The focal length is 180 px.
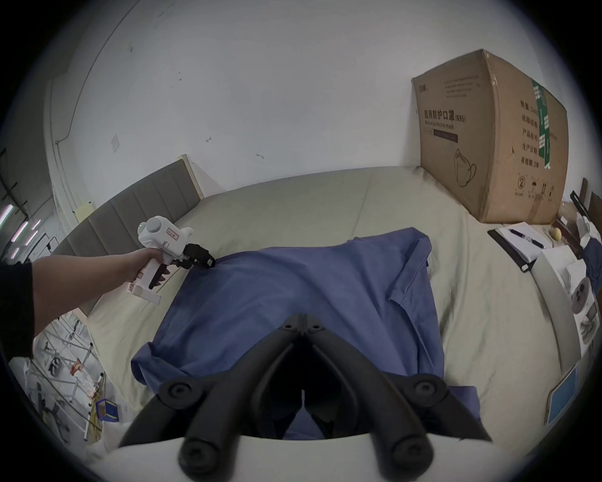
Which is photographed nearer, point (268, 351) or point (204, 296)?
point (268, 351)

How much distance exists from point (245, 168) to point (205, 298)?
0.94 meters

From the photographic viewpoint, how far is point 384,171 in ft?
2.52

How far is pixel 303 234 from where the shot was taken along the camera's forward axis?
1.551ft

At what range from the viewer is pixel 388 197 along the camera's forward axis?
54.7 cm

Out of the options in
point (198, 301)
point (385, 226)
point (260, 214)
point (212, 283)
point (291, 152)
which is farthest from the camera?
point (291, 152)

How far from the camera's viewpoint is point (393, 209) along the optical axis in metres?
0.47

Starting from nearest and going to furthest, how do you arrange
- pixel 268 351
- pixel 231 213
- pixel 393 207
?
pixel 268 351
pixel 393 207
pixel 231 213

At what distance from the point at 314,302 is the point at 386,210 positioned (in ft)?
1.19

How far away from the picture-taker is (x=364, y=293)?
10.25 inches

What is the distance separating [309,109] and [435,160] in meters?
0.67

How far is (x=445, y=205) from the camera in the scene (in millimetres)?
438

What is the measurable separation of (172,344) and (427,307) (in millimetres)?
445

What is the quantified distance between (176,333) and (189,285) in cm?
14.2

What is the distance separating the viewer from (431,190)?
53.3cm

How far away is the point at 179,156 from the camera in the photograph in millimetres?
1040

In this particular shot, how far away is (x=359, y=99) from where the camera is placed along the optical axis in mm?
681

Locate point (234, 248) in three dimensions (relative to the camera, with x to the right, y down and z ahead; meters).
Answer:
(-0.191, 0.021, 0.496)

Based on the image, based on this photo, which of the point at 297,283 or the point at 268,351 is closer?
the point at 268,351

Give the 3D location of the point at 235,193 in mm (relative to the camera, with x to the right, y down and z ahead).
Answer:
(-405, -298, 1032)

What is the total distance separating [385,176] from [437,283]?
609 mm

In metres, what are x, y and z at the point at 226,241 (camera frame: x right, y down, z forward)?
(-0.241, 0.000, 0.546)

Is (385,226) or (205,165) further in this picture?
(205,165)
